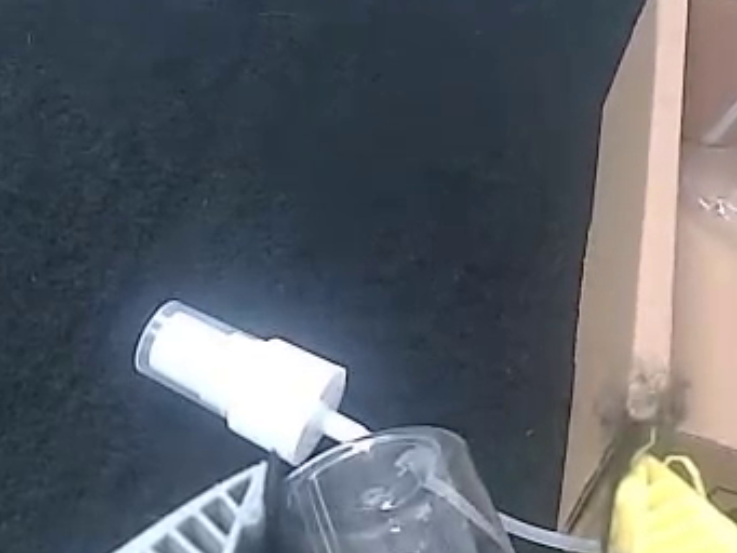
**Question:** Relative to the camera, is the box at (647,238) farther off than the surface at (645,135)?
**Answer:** no

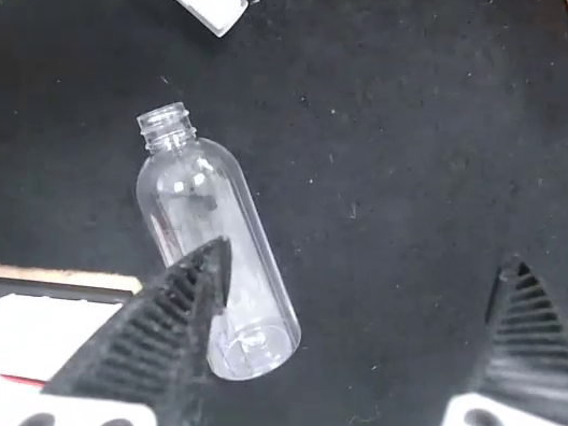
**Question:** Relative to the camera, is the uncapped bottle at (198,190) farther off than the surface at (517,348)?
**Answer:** yes

